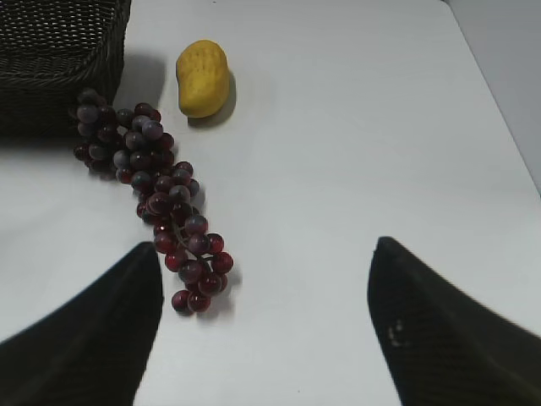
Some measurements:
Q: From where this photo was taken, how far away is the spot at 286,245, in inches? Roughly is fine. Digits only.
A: 15
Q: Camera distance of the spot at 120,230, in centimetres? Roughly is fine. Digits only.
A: 40
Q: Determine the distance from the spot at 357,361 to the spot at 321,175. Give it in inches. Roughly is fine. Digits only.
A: 7
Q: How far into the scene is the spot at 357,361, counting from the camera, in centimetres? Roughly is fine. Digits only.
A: 32
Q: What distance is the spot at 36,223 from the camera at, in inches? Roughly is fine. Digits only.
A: 16
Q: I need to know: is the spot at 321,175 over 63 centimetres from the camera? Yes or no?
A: no
